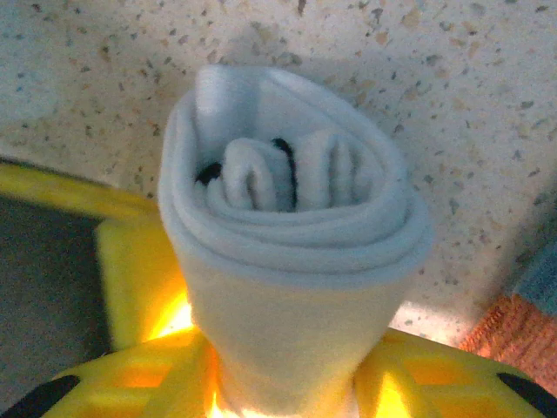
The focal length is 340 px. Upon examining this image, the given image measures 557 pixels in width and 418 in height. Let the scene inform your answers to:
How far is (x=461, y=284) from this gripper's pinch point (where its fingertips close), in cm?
5.2

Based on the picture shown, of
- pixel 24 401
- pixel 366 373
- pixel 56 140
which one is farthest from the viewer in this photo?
pixel 56 140

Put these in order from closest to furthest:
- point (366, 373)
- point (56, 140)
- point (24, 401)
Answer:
point (24, 401), point (366, 373), point (56, 140)

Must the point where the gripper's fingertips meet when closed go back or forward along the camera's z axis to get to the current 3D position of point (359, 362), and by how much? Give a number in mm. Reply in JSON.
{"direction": "back", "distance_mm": 18}

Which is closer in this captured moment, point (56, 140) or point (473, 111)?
point (473, 111)

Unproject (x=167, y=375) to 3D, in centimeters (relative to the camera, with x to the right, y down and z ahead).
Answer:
(-2.1, 3.1, 6.4)

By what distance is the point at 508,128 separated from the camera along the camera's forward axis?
0.260ft

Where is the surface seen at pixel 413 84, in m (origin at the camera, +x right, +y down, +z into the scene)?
(0.032, -0.030, 0.081)

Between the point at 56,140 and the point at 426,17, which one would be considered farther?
the point at 56,140

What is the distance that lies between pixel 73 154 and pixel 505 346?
0.459ft

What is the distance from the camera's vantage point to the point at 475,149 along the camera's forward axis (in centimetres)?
8.3

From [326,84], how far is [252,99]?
1.9 centimetres

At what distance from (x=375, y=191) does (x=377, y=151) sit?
10mm

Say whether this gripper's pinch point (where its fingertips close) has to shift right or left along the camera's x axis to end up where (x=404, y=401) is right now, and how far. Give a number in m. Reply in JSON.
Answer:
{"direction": "right", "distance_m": 0.019}

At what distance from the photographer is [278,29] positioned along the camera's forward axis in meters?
0.083

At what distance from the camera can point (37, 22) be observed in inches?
3.84

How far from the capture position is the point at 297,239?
0.203 ft

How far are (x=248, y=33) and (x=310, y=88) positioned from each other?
22 millimetres

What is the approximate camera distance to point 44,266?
0.212 feet

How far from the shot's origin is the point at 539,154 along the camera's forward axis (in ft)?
0.262

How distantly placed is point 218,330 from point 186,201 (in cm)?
2.7

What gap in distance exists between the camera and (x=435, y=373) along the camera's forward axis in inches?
2.79

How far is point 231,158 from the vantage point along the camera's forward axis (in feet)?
0.239

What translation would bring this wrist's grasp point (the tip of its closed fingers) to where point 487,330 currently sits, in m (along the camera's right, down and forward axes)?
(0.056, -0.002, 0.000)

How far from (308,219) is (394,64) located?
4.5cm

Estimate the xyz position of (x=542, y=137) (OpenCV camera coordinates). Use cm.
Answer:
(6.1, -1.8, 7.8)

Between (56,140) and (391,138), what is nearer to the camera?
(391,138)
